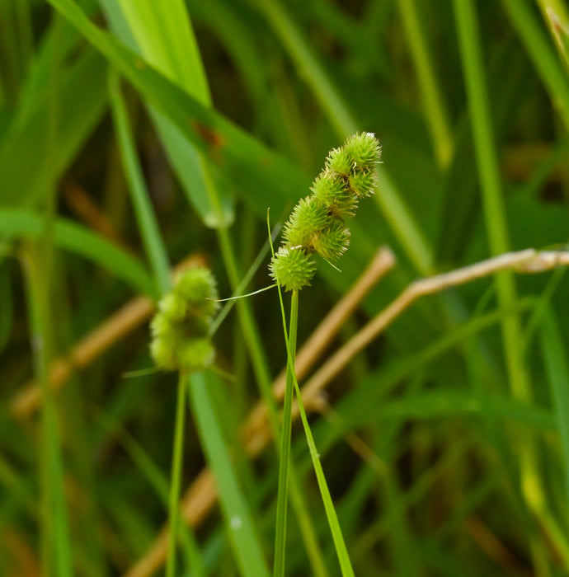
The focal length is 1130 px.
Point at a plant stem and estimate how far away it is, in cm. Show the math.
Pixel: (285, 443)
Edges: (278, 574), (295, 290)
Apparent span = √((295 − 278)² + (574 − 290)²) = 285 px
Real span ≈ 5.0 cm
Distance = focal length × real span / apparent span = 1130 × 5.0 / 285 = 19.8 cm
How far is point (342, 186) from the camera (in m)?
0.189
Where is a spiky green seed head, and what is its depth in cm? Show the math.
Pixel: (185, 323)
Edges: (173, 369), (199, 268)
Apparent span = √((199 − 173)² + (369 − 268)²) = 104 px
Real span ≈ 2.2 cm
Distance = focal length × real span / apparent span = 1130 × 2.2 / 104 = 23.9 cm
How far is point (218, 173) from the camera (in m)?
0.318
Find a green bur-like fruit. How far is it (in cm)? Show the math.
Pixel: (326, 211)
Edges: (282, 285), (371, 133)
Apparent span = √((371 − 282)² + (285 − 133)²) = 176 px
Real span ≈ 2.9 cm
Distance = focal length × real span / apparent span = 1130 × 2.9 / 176 = 18.6 cm
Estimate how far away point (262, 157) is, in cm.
32.2
